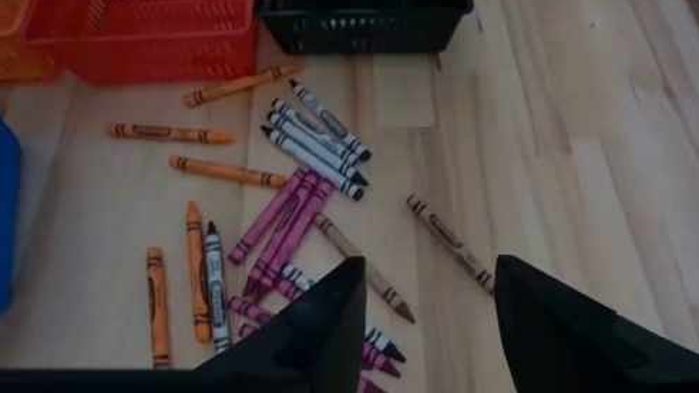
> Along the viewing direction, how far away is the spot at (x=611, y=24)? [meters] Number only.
0.370
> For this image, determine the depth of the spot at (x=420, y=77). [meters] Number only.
0.357
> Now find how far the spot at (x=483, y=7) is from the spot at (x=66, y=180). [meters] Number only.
0.349
